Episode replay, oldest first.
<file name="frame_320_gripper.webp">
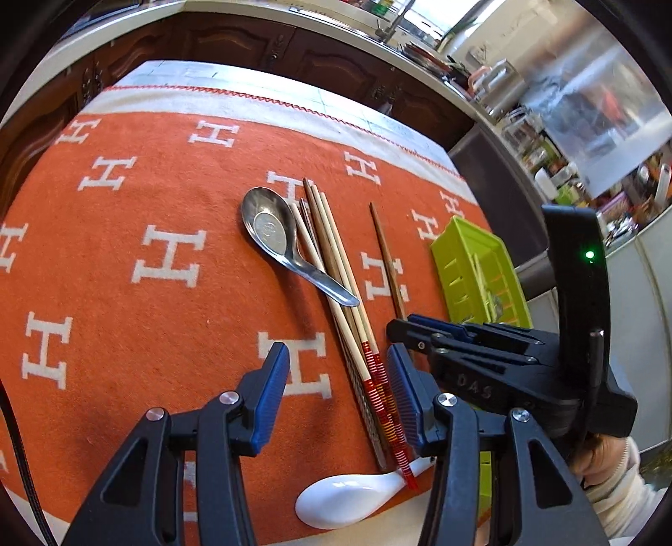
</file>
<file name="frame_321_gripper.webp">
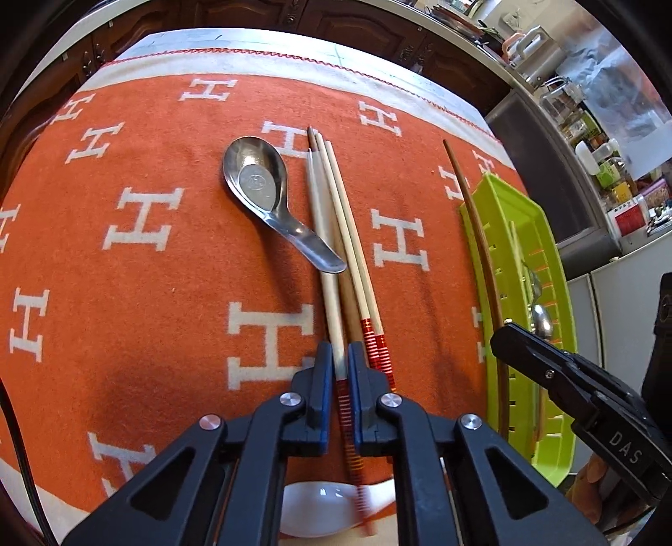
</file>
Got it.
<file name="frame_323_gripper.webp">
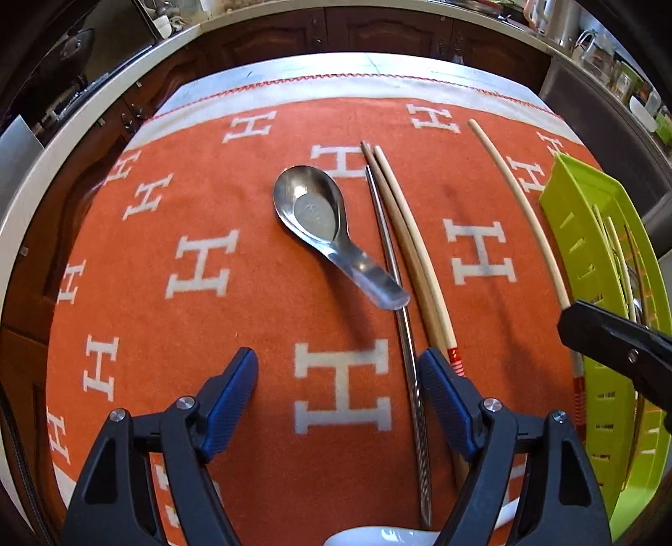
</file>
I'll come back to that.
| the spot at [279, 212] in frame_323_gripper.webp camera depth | 146mm |
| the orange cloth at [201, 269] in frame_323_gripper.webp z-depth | 144mm |
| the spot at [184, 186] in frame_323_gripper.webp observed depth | 175mm |
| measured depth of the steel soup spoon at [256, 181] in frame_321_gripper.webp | 149mm |
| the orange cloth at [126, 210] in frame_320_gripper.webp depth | 139mm |
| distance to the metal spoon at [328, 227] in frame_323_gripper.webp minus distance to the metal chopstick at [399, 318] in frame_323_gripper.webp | 20mm |
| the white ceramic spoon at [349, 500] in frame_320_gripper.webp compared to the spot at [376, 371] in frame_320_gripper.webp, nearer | The white ceramic spoon at [349, 500] in frame_320_gripper.webp |
